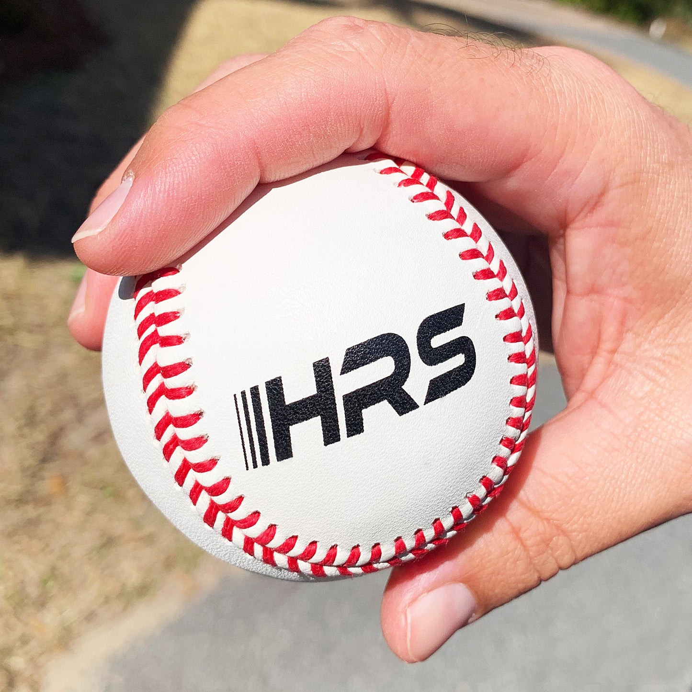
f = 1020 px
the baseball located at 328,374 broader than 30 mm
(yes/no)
yes
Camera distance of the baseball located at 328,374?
Somewhere near 167 mm.
